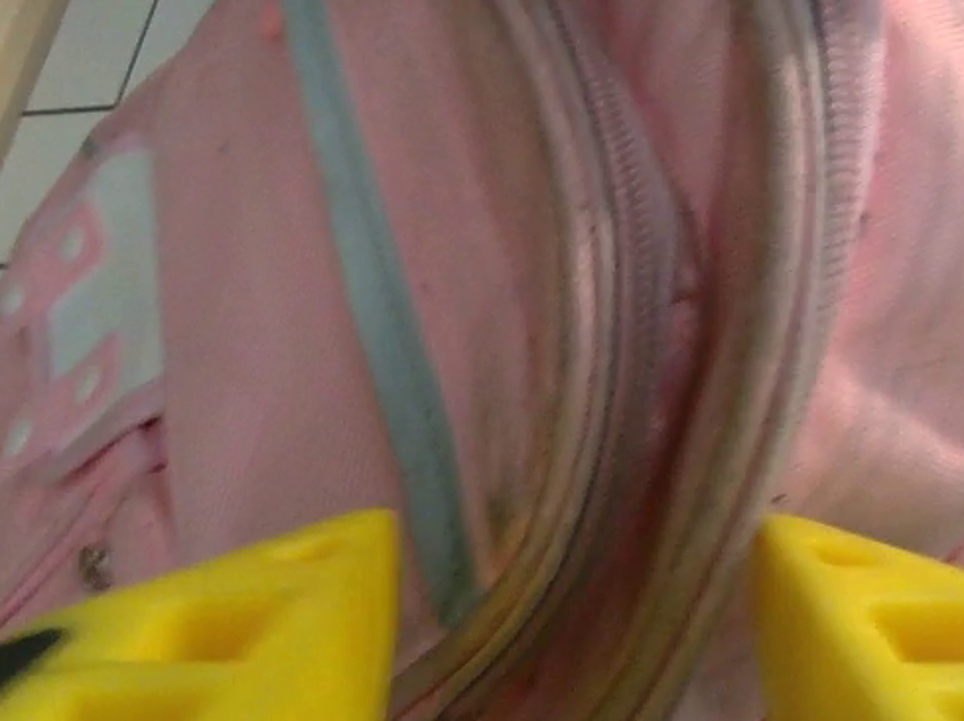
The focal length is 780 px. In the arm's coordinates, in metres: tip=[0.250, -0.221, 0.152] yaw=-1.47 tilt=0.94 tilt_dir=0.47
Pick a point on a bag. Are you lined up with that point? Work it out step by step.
Bag: at (649, 296)
Where the gripper would land if lowered vertically: (801, 572)
Offset right in the picture ≈ 0.014 m, ignoring height (the point only appears left of the landing spot because of the viewpoint)
Offset up in the picture ≈ 0.028 m
Picture right, in the arm's axes = (cos(yaw), sin(yaw)) = (cos(-1.47), sin(-1.47)) = (0.101, -0.995)
Picture up, in the arm's axes = (-sin(yaw), cos(yaw)) = (0.995, 0.101)
Move = offset right · picture right + offset up · picture up = 0.014 · (0.101, -0.995) + 0.028 · (0.995, 0.101) = (0.029, -0.011) m
Goal = tip + move = (0.250, -0.221) + (0.029, -0.011) = (0.279, -0.232) m
Length of the move = √(0.029² + (-0.011)²) = 0.031 m
Lined up (within 0.02 m)? 0.031 ≥ 0.02, so no
